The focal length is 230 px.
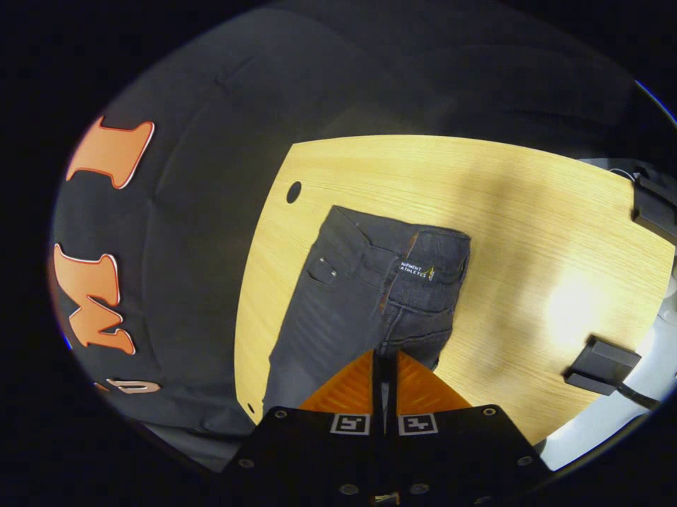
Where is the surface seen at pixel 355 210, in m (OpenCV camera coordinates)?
(0.025, -0.074, 0.336)

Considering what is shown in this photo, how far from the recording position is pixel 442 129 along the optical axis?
24.20 inches

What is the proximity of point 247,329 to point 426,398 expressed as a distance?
23.67 inches

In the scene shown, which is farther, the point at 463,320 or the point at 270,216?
the point at 270,216

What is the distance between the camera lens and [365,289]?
0.939ft

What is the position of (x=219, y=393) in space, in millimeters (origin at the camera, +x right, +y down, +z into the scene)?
(-557, 663, 697)

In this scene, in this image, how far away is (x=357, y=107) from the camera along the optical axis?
568 mm

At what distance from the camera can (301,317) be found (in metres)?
0.376

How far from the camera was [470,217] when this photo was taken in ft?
0.689

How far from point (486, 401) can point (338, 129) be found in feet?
2.588

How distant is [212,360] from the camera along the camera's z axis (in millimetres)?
630

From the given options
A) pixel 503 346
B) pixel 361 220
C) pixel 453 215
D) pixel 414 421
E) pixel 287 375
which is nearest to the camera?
pixel 414 421

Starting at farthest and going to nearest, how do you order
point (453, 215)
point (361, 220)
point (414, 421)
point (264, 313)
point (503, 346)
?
point (264, 313), point (361, 220), point (453, 215), point (503, 346), point (414, 421)

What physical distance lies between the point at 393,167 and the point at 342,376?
11.92 inches

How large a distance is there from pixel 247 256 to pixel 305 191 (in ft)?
0.969

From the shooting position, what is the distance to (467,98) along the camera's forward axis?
0.494 meters

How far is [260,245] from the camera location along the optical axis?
56.0 centimetres

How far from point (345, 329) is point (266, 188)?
18.83 inches

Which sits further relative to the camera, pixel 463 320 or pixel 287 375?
pixel 287 375

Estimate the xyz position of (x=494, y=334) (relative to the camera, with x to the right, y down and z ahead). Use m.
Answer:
(0.148, 0.090, 0.168)

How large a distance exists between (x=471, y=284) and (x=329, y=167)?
1.144ft

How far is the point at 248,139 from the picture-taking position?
47.2 cm

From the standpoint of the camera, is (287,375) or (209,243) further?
(209,243)
